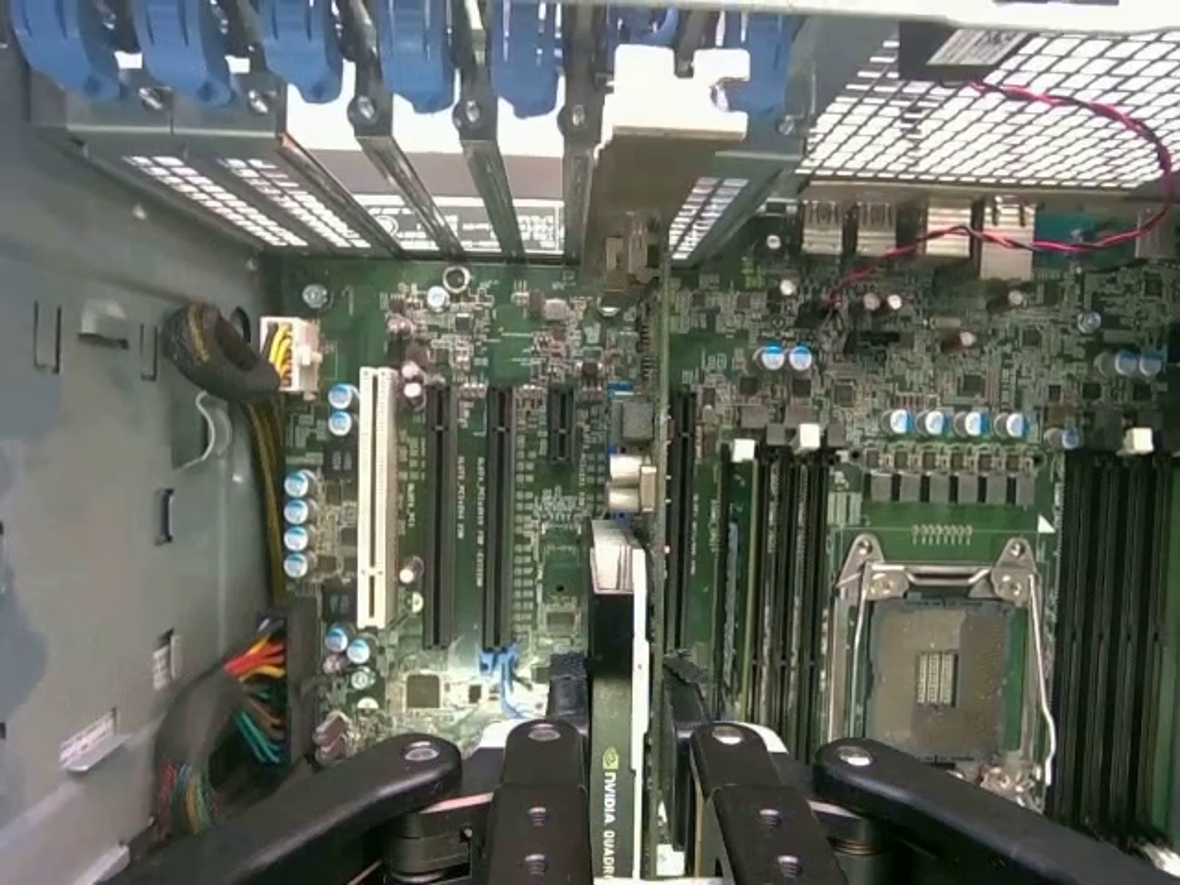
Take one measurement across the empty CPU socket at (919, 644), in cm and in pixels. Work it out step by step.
Physical size ≈ 7.5 cm
Edges: (833, 643), (1038, 646)
Size in the image = √((1038 - 833)² + (646 - 643)²) = 205 px
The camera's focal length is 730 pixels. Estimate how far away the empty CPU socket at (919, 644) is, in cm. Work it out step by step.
Depth = focal length · physical size / size in the image = 730 · 7.5 / 205 = 26.7 cm
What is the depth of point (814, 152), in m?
0.20
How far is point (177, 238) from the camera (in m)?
0.19
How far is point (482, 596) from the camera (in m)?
0.25
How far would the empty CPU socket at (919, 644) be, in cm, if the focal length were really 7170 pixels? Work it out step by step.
Depth = focal length · physical size / size in the image = 7170 · 7.5 / 205 = 262.3 cm
